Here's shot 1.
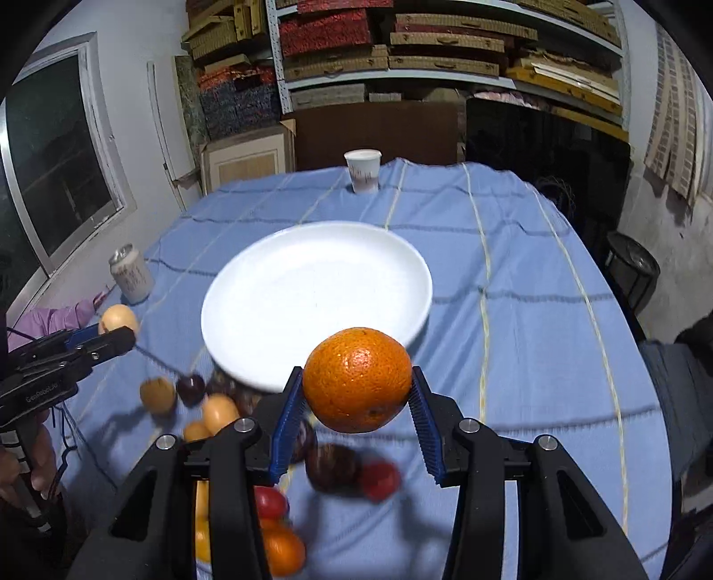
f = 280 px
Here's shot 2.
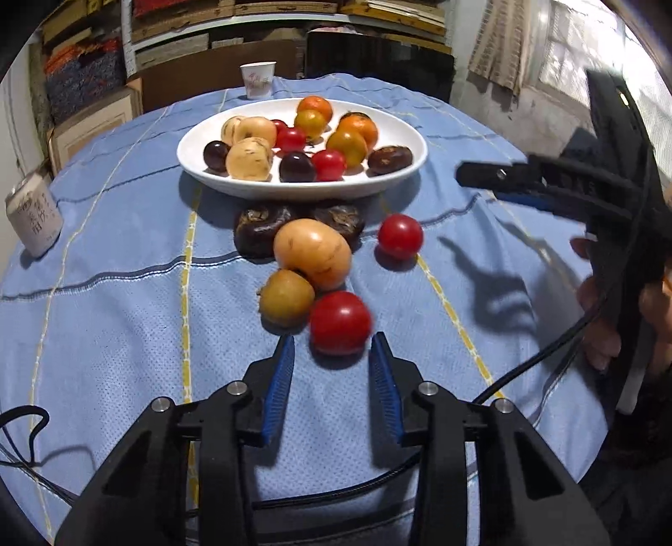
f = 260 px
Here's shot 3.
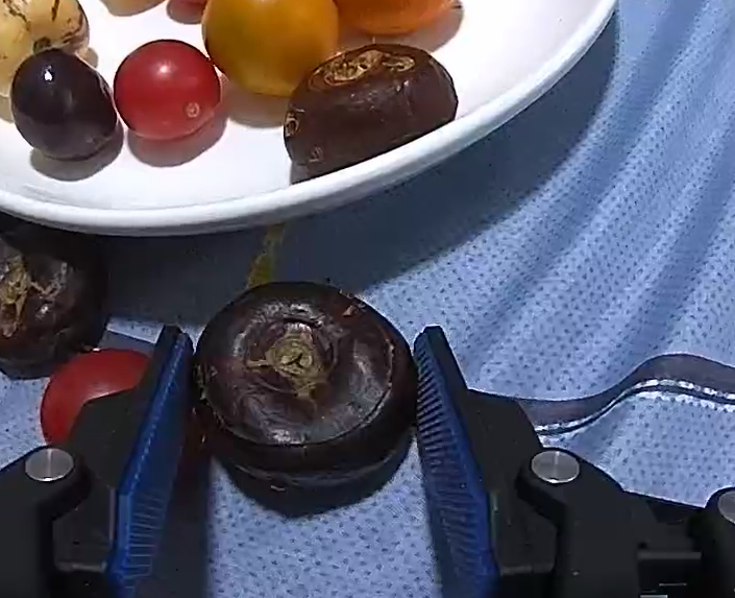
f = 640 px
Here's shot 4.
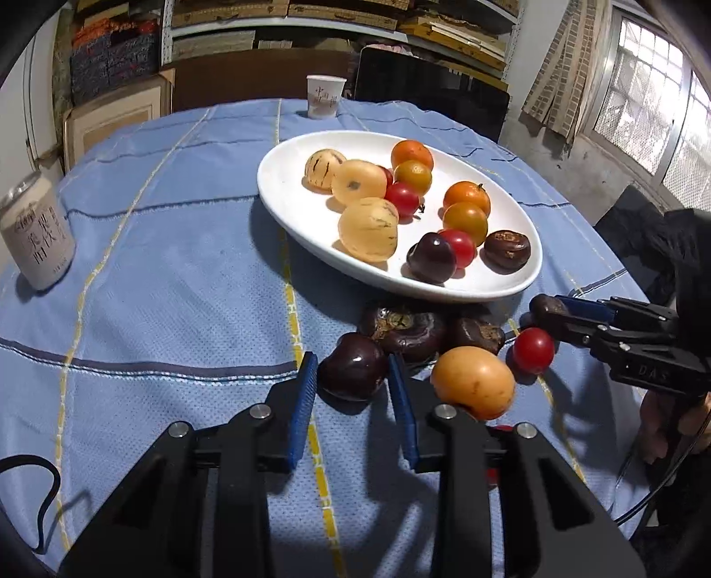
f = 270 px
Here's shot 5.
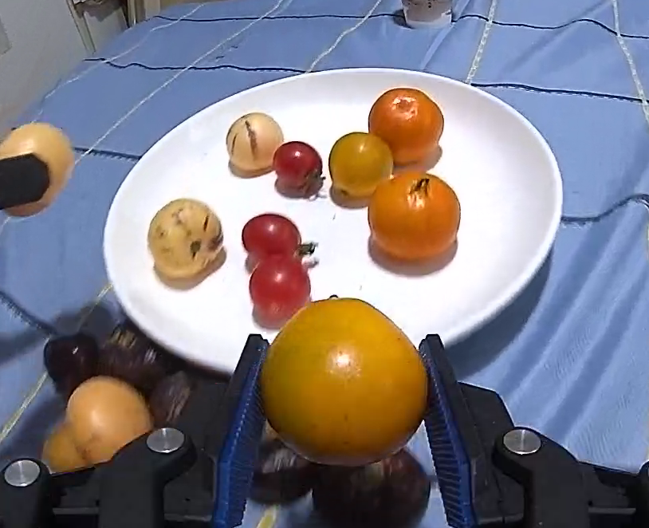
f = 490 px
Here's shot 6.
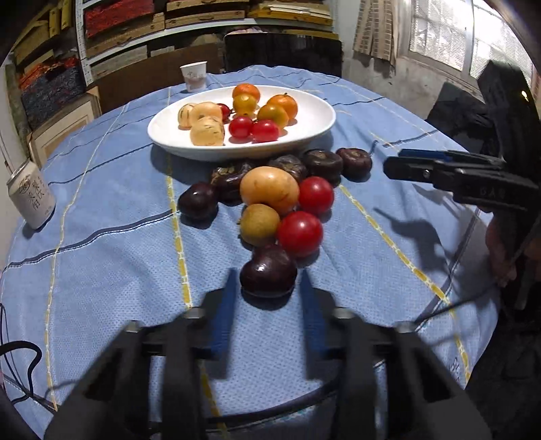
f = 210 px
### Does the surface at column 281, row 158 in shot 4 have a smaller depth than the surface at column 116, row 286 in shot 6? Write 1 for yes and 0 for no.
0

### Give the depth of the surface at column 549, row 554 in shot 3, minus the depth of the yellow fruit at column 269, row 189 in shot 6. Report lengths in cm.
-6.7 centimeters

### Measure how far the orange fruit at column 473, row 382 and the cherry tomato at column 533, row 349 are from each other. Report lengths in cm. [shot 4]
About 6.7 centimeters

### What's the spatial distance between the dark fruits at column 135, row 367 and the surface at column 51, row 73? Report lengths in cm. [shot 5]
About 152.4 centimeters

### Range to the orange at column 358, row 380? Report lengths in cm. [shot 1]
About 9.8 centimeters

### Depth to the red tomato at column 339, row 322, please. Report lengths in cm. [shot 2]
About 11.3 centimeters

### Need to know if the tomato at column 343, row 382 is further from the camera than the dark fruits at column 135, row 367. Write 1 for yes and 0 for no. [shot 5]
0

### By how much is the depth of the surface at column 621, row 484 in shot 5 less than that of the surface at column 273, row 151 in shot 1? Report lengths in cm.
118.6 centimeters

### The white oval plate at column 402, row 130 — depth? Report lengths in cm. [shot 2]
About 26.5 centimeters

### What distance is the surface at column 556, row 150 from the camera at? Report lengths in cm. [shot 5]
About 30.8 centimeters

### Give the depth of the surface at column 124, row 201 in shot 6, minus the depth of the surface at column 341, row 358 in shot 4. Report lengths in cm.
6.3 centimeters

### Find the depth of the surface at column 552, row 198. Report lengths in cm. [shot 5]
About 22.5 centimeters

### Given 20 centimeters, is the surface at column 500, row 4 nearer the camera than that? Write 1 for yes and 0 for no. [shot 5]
0

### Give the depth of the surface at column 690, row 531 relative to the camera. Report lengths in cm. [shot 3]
About 7.6 centimeters

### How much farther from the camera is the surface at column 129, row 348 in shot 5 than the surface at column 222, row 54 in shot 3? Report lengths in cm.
6.1 centimeters

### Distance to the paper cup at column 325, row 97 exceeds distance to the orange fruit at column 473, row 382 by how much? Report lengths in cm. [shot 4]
About 28.9 centimeters

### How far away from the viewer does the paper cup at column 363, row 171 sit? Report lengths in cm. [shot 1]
About 50.1 centimeters

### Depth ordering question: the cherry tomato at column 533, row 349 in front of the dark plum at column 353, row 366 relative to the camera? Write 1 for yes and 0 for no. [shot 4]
0

